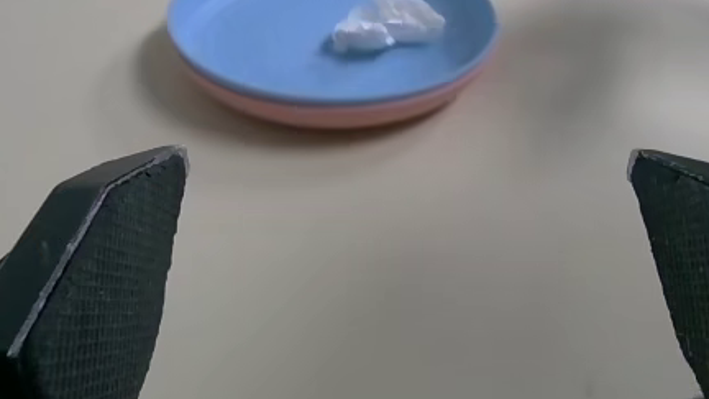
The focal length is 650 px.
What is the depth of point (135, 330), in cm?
8.1
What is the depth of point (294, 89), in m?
0.346
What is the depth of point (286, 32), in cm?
39.6
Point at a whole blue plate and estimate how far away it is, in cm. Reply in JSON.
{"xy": [255, 18], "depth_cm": 40.1}
